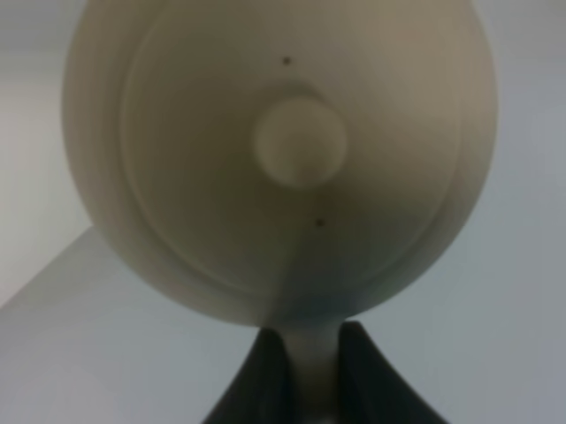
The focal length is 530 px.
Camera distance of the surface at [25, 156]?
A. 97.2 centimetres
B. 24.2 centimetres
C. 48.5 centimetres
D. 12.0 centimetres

B

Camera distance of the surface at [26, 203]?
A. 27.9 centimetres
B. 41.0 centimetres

A

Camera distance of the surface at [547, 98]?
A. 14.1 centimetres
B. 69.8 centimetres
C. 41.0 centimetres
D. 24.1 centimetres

D

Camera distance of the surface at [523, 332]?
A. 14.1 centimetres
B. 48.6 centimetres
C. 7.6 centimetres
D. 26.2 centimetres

D

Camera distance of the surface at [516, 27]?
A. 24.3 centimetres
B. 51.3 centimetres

A

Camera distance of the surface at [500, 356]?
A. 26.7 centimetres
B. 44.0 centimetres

A

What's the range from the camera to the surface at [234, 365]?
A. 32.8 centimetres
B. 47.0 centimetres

A

